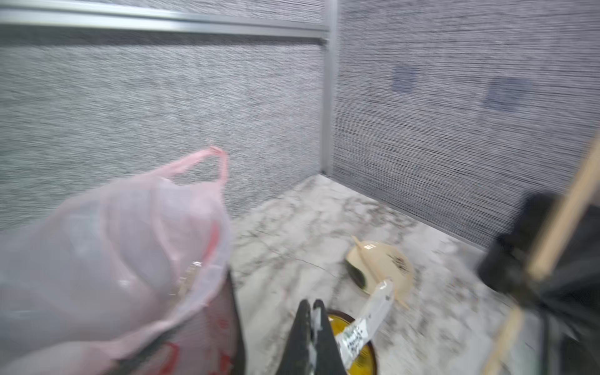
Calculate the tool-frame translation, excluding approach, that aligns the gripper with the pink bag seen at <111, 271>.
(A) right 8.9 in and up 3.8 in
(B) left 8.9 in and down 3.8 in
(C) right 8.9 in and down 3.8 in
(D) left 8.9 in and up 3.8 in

(B)

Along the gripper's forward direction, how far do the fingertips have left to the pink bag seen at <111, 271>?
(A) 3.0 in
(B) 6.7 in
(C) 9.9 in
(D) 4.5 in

(D)

